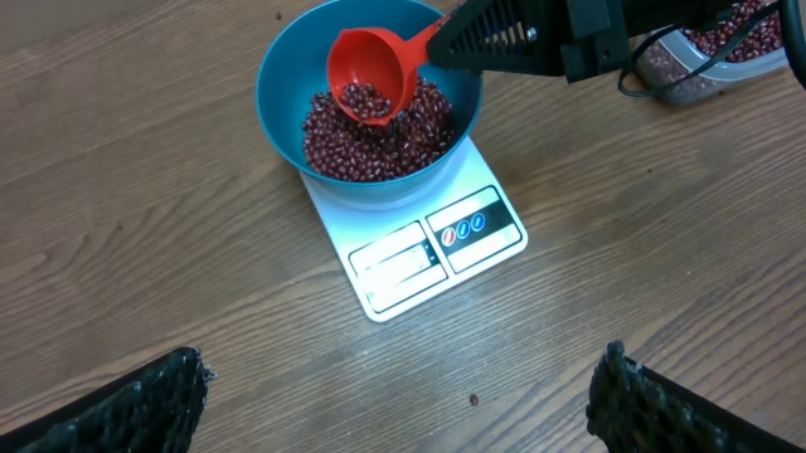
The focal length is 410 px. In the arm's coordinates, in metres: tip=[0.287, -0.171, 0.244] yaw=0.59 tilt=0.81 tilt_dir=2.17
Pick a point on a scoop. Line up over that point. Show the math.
Scoop: at (372, 69)
Where the gripper would land: (405, 377)
Error right in the image ≈ -0.025 m
Error up in the image ≈ 0.202 m
Image right, in the arm's axes = (cos(yaw), sin(yaw)) = (cos(0.59), sin(0.59)) = (0.831, 0.556)
Image up, in the arm's axes = (-sin(yaw), cos(yaw)) = (-0.556, 0.831)
Move = error right · image right + error up · image up = -0.025 · (0.831, 0.556) + 0.202 · (-0.556, 0.831) = (-0.133, 0.154) m
Goal = tip + move = (0.287, -0.171) + (-0.133, 0.154) = (0.154, -0.017) m
Distance to move = √((-0.133)² + 0.154²) = 0.203 m
Lined up to begin with (within 0.02 m)? 0.203 ≥ 0.02, so no
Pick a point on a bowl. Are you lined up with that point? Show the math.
Bowl: at (283, 76)
Where the gripper would land: (405, 377)
Error right in the image ≈ -0.100 m
Error up in the image ≈ 0.226 m
Image right, in the arm's axes = (cos(yaw), sin(yaw)) = (cos(0.59), sin(0.59)) = (0.831, 0.556)
Image up, in the arm's axes = (-sin(yaw), cos(yaw)) = (-0.556, 0.831)
Move = error right · image right + error up · image up = -0.100 · (0.831, 0.556) + 0.226 · (-0.556, 0.831) = (-0.209, 0.132) m
Goal = tip + move = (0.287, -0.171) + (-0.209, 0.132) = (0.078, -0.039) m
Distance to move = √((-0.209)² + 0.132²) = 0.247 m
Lined up (within 0.02 m)? 0.247 ≥ 0.02, so no
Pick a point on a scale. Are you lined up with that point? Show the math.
Scale: at (433, 252)
Where the gripper would land: (405, 377)
Error right in the image ≈ 0.023 m
Error up in the image ≈ 0.099 m
Image right, in the arm's axes = (cos(yaw), sin(yaw)) = (cos(0.59), sin(0.59)) = (0.831, 0.556)
Image up, in the arm's axes = (-sin(yaw), cos(yaw)) = (-0.556, 0.831)
Move = error right · image right + error up · image up = 0.023 · (0.831, 0.556) + 0.099 · (-0.556, 0.831) = (-0.036, 0.095) m
Goal = tip + move = (0.287, -0.171) + (-0.036, 0.095) = (0.251, -0.076) m
Distance to move = √((-0.036)² + 0.095²) = 0.102 m
Lined up (within 0.02 m)? 0.102 ≥ 0.02, so no
